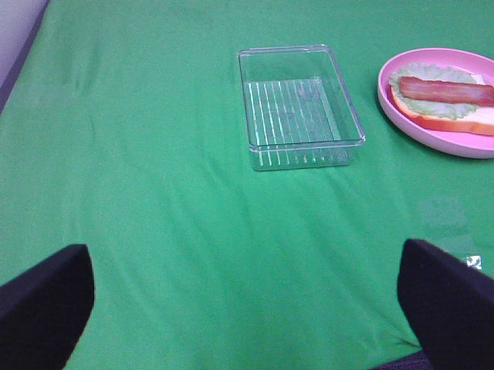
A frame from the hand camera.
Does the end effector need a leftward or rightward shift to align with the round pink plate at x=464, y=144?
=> right
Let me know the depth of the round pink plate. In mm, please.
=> 451 millimetres
